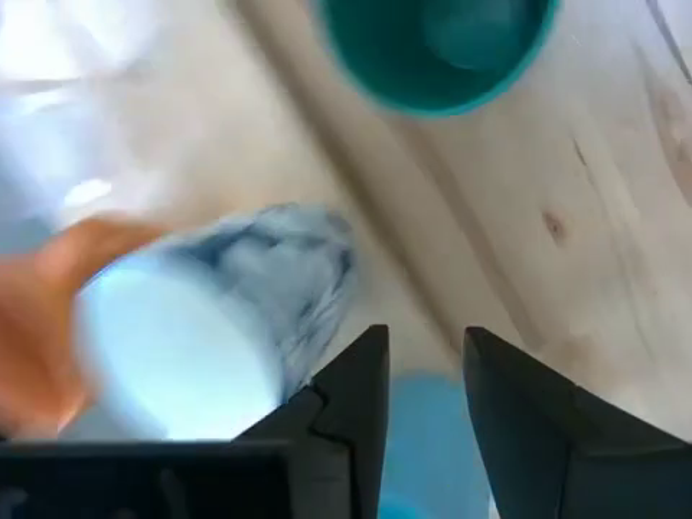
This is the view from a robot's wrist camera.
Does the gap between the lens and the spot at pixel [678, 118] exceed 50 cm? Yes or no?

no

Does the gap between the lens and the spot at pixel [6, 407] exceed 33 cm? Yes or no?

no

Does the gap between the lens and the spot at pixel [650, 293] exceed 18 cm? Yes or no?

yes

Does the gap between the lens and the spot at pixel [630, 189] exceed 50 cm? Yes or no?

no

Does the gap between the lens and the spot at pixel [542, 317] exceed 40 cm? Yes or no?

no

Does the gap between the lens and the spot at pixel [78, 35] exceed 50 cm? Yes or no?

no

